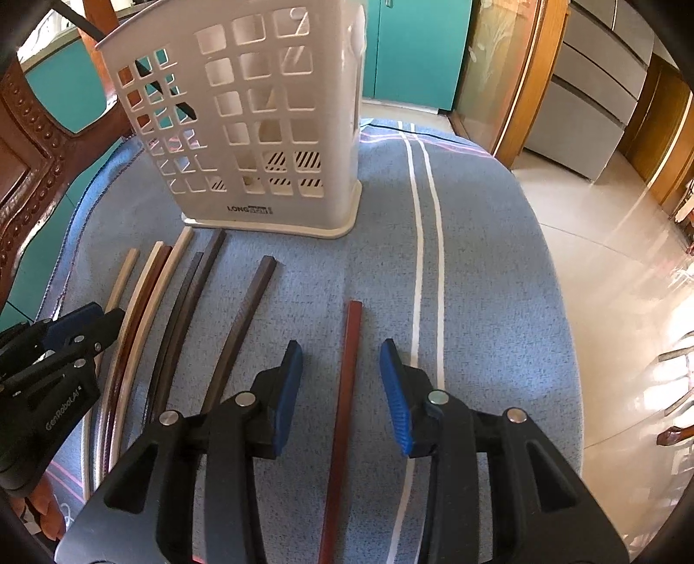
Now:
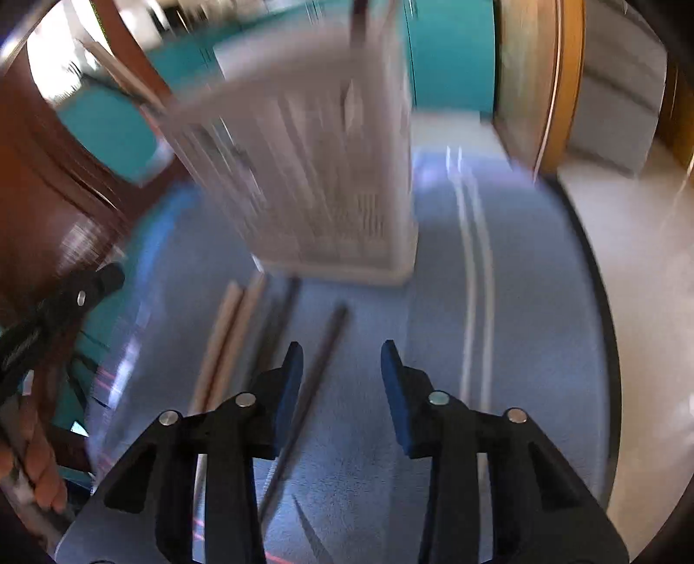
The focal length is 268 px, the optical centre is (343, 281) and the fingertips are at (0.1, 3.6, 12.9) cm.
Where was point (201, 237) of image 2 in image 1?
[134, 195]
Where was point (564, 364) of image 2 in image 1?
[528, 333]
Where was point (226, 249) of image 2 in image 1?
[157, 206]
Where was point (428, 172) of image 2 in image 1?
[377, 134]
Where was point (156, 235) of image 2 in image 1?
[91, 196]
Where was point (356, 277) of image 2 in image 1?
[288, 229]
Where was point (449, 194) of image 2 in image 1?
[399, 152]
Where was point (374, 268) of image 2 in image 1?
[308, 219]
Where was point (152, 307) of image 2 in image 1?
[77, 270]
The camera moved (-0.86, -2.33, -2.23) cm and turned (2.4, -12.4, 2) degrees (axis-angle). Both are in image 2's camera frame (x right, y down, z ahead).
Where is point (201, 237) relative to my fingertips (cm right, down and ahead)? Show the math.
Match in image 1: (134, 195)
Lens distortion: too large to triangulate
Depth by eye ≈ 26.4 cm
Right of the camera ≈ -15.8 cm
Down from the camera ≈ -5.0 cm
From the fingertips = (right, down, depth) − fingertips = (-15.8, -5.0, 26.4) − (0.1, 3.6, 12.9) = (-15.9, -8.6, 13.5) cm
Between the fingers? no
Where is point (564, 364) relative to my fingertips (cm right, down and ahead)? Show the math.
Match in image 1: (528, 333)
Lens distortion: too large to triangulate
Depth by eye ≈ 12.3 cm
Right of the camera ≈ 14.5 cm
Down from the camera ≈ 5.4 cm
From the fingertips = (right, down, depth) − fingertips = (14.5, 5.4, 12.3) − (0.1, 3.6, 12.9) = (14.4, 1.8, -0.6) cm
Between the fingers? no
